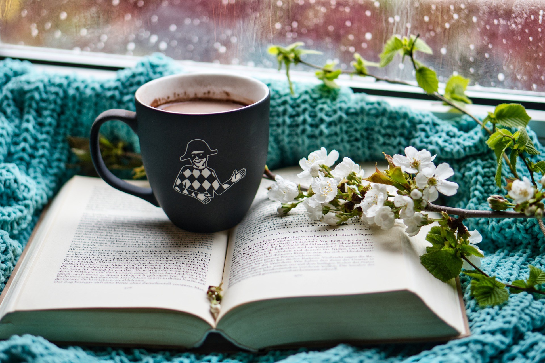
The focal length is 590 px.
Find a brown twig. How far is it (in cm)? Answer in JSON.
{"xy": [434, 95], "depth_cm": 44.3}
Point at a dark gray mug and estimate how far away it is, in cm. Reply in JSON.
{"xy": [196, 148], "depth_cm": 37.2}
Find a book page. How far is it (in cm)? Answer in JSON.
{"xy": [314, 257], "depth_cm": 35.6}
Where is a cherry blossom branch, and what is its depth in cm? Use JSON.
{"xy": [448, 210], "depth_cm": 36.3}
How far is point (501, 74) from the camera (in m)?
0.471
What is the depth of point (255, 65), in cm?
52.2
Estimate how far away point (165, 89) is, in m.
0.414
